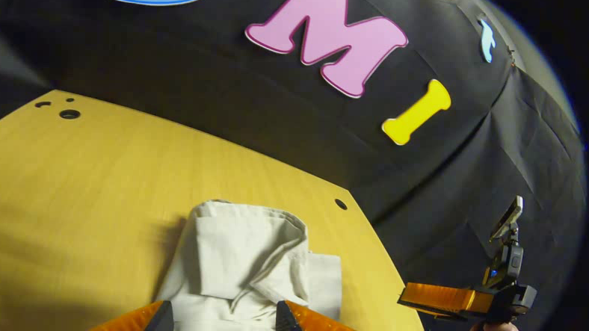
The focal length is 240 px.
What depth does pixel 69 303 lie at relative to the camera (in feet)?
0.391

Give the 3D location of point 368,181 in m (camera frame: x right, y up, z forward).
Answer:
(0.294, -0.060, 0.907)

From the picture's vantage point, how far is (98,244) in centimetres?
20.6

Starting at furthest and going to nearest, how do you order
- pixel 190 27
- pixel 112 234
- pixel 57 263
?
pixel 190 27 → pixel 112 234 → pixel 57 263

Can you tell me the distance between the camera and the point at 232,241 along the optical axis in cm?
23.7

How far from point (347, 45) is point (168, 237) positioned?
55.1 centimetres

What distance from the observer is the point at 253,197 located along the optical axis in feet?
1.664

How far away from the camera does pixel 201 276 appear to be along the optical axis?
20.0 centimetres

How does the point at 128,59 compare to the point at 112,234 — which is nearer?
the point at 112,234

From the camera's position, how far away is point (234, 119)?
1.980 feet

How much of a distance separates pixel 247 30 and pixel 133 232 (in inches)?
18.00

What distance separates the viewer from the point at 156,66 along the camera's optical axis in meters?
0.442

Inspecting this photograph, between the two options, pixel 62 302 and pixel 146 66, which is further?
pixel 146 66

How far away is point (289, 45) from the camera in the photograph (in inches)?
17.65

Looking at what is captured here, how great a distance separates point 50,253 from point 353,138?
761mm

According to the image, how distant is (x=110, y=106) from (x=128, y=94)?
0.066 meters

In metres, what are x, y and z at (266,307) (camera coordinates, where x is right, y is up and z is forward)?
(-0.022, -0.182, 0.228)

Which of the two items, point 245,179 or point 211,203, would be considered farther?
point 245,179

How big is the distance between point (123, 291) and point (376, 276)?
55.8 cm

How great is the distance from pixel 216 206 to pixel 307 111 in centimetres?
44.3

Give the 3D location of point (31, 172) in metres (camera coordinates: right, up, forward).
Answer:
(-0.397, 0.009, 0.199)

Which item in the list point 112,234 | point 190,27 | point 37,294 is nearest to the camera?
point 37,294

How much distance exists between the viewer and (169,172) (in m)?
0.413
